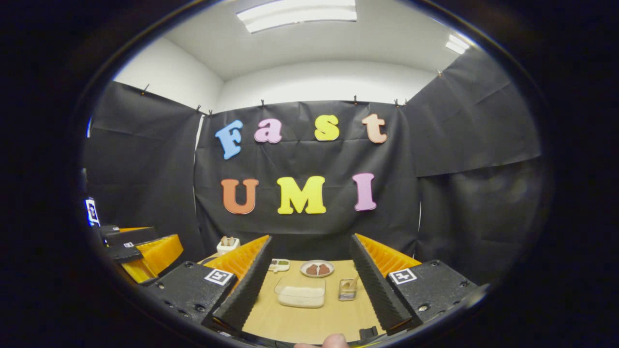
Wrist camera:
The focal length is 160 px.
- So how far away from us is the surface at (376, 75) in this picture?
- Approximately 174.5 centimeters.
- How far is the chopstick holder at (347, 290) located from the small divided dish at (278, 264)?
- About 53.0 centimeters, straight-line.
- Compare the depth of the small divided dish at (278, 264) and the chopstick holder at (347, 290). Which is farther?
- The small divided dish lies farther out.
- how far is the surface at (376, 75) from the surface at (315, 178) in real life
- Somewhere around 211.7 centimeters.
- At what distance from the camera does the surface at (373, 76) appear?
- Approximately 174.4 centimeters.
